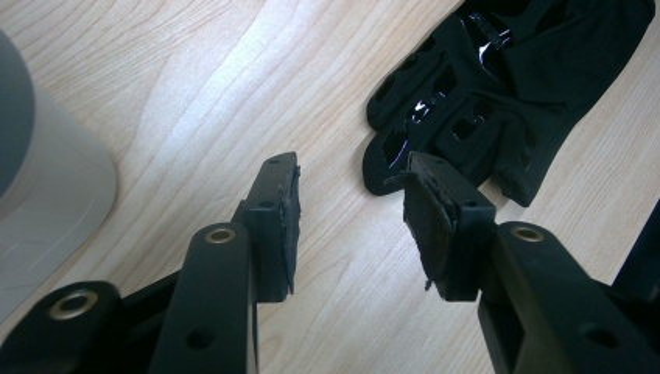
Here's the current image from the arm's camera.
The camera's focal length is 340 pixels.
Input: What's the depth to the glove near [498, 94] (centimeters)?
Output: Around 18.4 cm.
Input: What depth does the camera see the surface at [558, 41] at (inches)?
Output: It's roughly 7.8 in from the lens.
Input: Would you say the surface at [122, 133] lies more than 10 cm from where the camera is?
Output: Yes
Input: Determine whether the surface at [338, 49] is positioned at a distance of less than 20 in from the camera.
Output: Yes
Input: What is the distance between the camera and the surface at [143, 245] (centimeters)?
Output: Somewhere near 15.0 cm.
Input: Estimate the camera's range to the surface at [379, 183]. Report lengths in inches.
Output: It's roughly 6.5 in from the lens.
